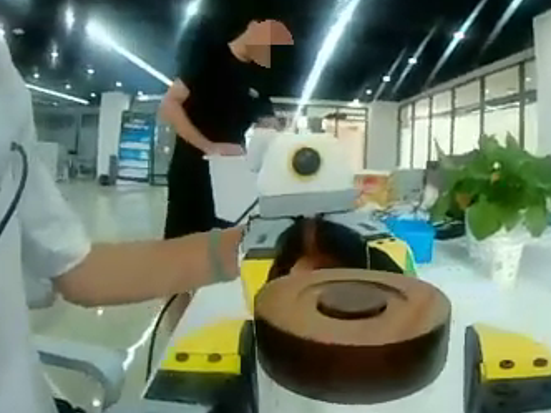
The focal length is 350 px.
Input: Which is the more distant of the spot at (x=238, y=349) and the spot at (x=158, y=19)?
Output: It's the spot at (x=158, y=19).
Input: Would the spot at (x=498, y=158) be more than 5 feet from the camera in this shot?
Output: No
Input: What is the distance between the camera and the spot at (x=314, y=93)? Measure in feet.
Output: I'd estimate 17.5 feet.
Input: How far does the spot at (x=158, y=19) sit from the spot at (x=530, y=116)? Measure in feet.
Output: It comes to 16.8 feet.
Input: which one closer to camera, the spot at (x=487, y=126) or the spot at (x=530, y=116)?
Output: The closer one is the spot at (x=530, y=116).
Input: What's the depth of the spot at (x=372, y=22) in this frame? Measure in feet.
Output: Roughly 12.7 feet from the viewpoint.
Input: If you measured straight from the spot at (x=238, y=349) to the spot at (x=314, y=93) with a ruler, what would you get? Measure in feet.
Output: Around 18.2 feet.
